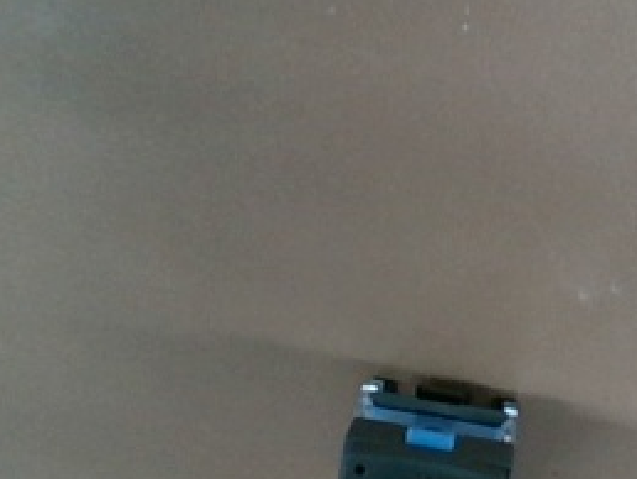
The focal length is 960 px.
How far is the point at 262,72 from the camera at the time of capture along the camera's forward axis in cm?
17.5

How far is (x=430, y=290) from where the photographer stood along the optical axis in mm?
181

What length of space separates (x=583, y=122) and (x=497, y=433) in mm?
59

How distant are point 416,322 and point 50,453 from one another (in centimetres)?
8.8

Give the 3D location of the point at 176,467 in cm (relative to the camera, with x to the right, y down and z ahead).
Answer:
(-3.0, 4.9, 20.9)

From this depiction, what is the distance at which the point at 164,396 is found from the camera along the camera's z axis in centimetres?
20.4

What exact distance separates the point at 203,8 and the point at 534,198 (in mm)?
67

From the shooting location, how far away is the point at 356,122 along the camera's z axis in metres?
0.17

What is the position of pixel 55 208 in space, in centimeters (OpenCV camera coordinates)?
(-5.0, -0.6, 19.5)

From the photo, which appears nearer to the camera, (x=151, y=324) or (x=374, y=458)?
(x=374, y=458)

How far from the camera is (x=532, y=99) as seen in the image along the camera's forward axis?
0.538 feet

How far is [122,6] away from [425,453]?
0.313 feet

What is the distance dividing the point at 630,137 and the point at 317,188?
5.8 cm

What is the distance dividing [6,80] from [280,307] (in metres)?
0.07

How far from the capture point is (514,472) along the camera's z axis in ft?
0.62

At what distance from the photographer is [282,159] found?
18.0 cm

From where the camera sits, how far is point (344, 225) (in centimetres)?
18.1

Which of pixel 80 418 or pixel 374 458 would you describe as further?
pixel 80 418

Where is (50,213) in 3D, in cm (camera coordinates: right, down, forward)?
(-5.1, -0.5, 19.6)

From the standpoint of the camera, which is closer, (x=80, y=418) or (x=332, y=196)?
(x=332, y=196)

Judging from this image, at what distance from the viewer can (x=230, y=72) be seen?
0.580ft
